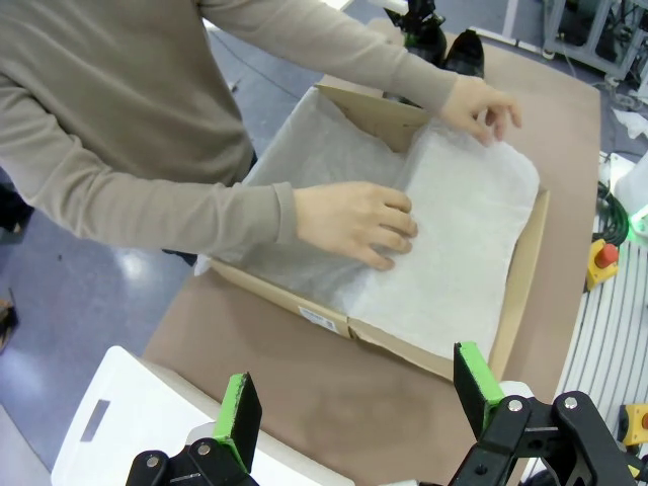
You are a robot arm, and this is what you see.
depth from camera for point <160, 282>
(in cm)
157.6 cm
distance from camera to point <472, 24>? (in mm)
2099 mm
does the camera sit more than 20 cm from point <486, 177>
yes
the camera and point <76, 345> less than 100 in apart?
yes
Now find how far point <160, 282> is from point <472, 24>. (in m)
2.591 m
